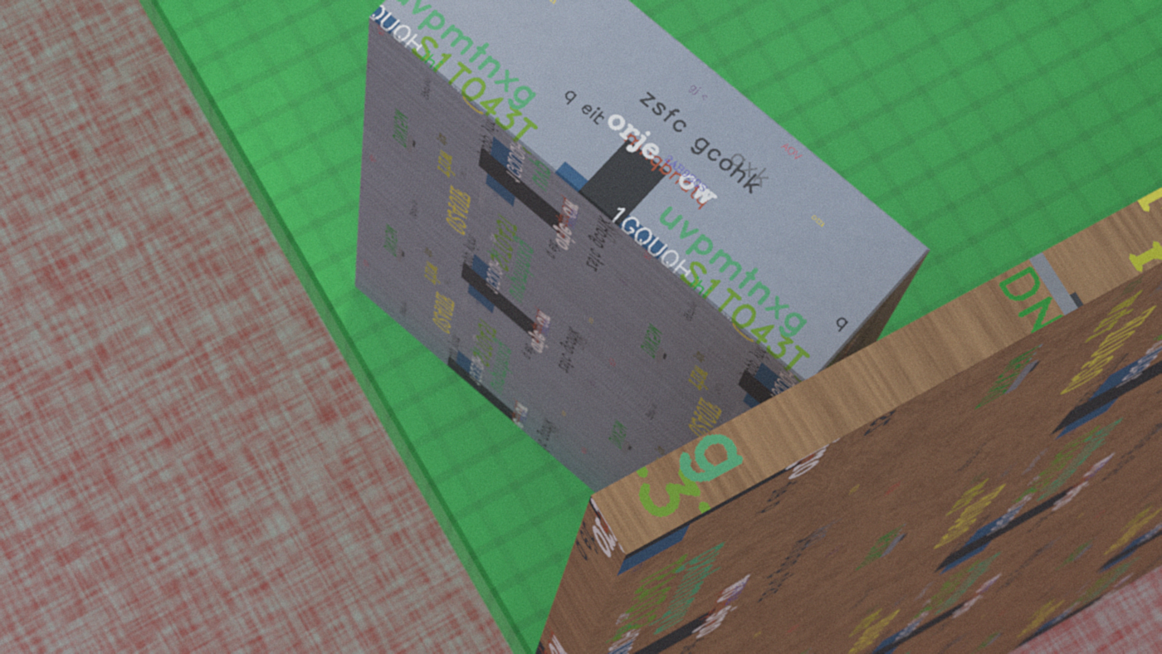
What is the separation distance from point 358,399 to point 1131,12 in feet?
2.887

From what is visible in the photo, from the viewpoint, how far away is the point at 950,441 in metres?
1.007

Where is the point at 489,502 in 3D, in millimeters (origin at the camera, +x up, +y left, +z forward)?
(-68, 35, 1167)

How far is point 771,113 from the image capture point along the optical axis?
122.8 centimetres

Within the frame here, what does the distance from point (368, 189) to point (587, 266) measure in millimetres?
132

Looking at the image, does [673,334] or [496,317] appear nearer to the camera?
[673,334]

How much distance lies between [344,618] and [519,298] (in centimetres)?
96.1

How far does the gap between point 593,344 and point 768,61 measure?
243 millimetres

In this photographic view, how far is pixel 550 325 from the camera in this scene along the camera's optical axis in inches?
41.40

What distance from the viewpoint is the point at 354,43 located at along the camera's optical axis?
1.222 metres

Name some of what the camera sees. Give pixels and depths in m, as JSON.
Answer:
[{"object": "box", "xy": [604, 226], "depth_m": 0.938}]

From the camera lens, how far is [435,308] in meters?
1.134

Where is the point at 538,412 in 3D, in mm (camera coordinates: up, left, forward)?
(-32, 16, 1142)

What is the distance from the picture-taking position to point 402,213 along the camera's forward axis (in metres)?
1.073

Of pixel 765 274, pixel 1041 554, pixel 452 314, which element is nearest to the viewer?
pixel 765 274

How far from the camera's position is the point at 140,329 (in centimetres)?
203.3

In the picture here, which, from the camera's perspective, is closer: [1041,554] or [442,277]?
[442,277]

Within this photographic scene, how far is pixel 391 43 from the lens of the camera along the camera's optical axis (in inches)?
37.32
